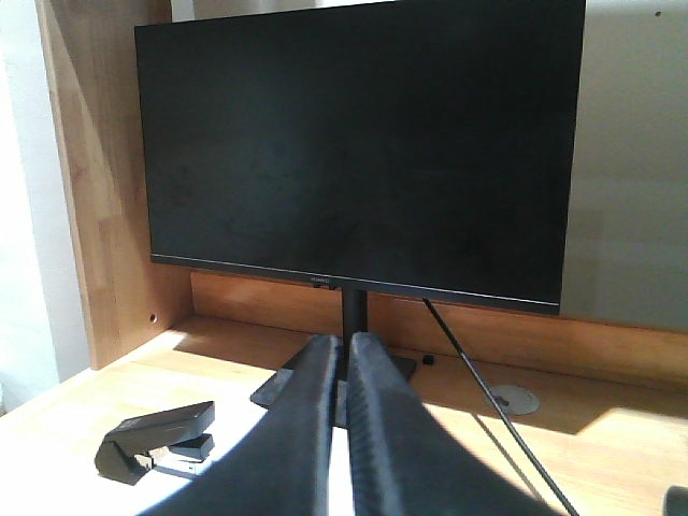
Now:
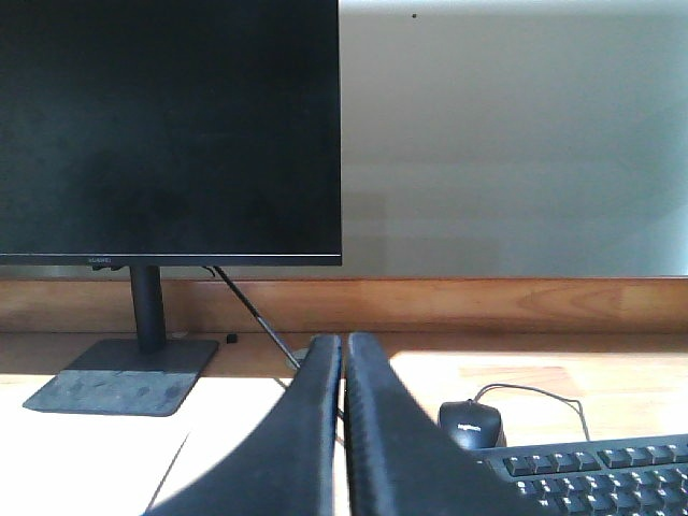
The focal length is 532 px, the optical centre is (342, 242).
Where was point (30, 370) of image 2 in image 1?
[255, 362]
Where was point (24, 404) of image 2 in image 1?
[251, 398]
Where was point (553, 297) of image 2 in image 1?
out of view
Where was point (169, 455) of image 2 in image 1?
hidden
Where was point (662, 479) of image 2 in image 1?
out of view
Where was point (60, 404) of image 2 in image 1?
hidden
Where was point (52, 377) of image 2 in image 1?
[273, 373]
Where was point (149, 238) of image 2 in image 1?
[364, 264]
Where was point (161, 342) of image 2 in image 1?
hidden
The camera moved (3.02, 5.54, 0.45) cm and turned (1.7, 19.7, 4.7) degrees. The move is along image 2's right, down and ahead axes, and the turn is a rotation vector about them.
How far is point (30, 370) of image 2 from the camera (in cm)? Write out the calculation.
Same point in image 1: (255, 362)
Lens distortion: small
Corrected for the turn = (255, 362) rotated by (-1.7, -19.7, -4.7) degrees = (59, 411)
Shift in y = 411 − 370 = 41 px
Pixels from centre = 411 − 242 = 169 px
Depth = (focal length × move down − pixels from centre × move ahead) ÷ shift = (532 × 5.54 − 169 × 0.45) ÷ 41 = (2947.28 − 76.05) ÷ 41 = 2871.23 ÷ 41 = 70.0 cm
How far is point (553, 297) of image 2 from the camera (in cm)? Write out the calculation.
Same point in image 1: out of view, so can't triangulate
Estimated depth ≈ 75.5 cm
